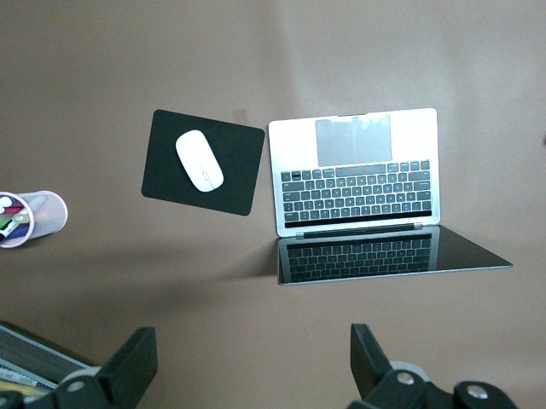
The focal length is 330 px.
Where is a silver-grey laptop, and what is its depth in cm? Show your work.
Position in the image: (353, 174)
Edge pixels: (273, 180), (438, 167)
Apparent size = √((438 - 273)² + (180 - 167)²) = 166 px
Physical size ≈ 29.9 cm
Distance from the camera = focal length · physical size / apparent size = 330 · 29.9 / 166 = 59.4 cm
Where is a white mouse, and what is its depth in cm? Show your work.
Position in the image: (194, 151)
Edge pixels: (184, 133), (213, 189)
Apparent size = √((213 - 184)² + (189 - 133)²) = 63 px
Physical size ≈ 11.1 cm
Distance from the camera = focal length · physical size / apparent size = 330 · 11.1 / 63 = 58.1 cm
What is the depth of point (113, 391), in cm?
11.2
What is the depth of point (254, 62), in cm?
58.7
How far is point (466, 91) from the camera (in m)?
0.588
